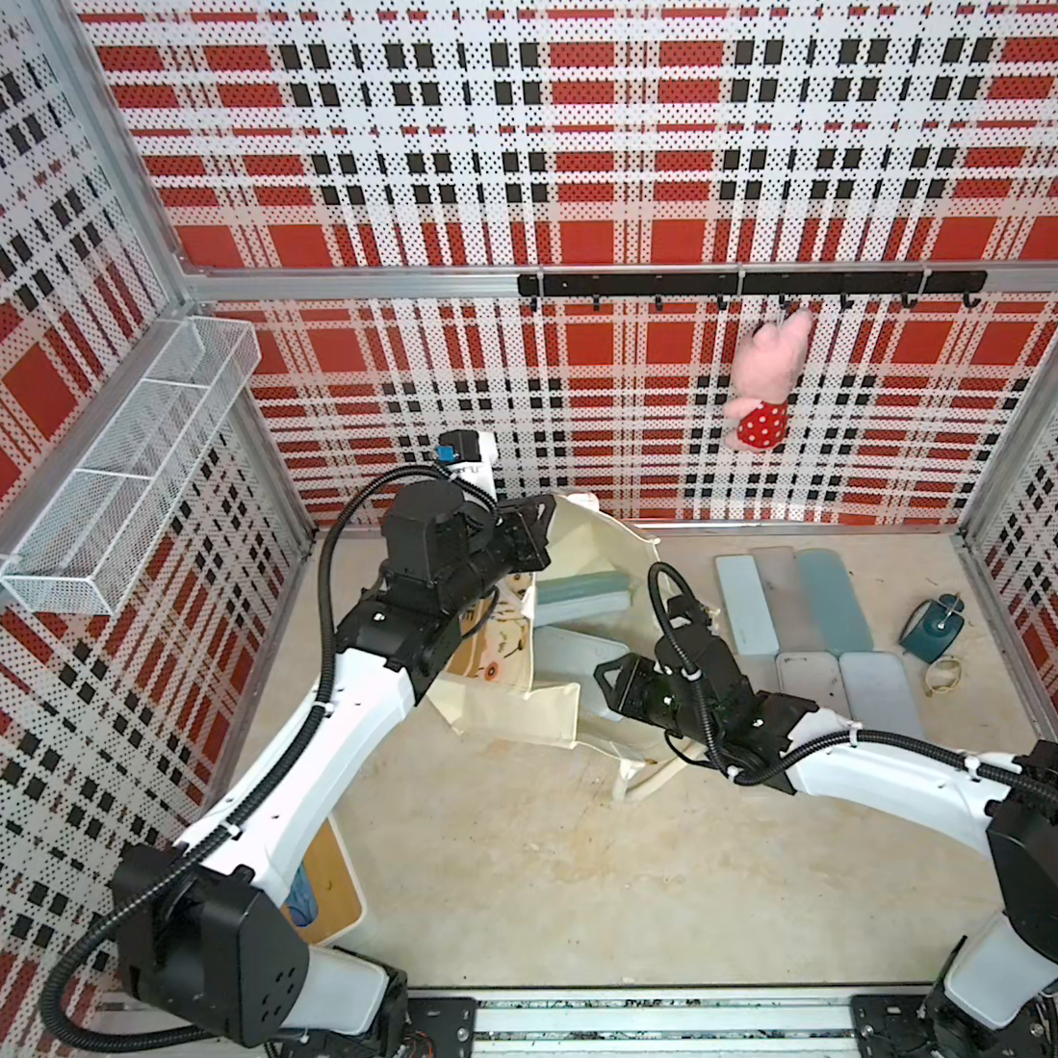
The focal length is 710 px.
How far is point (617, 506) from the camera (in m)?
1.288
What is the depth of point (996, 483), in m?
1.169
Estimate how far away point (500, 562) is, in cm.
66.0
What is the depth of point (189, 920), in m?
0.457
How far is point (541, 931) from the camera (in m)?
0.819
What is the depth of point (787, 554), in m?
1.187
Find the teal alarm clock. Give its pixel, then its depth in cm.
(932, 628), 100.0 cm
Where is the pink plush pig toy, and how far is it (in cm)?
(765, 364), 93.3 cm
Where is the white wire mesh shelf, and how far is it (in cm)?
(84, 555), 69.4 cm
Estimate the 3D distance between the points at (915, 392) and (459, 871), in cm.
94.7
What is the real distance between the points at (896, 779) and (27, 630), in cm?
80.5
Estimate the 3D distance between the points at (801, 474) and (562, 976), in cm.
86.2
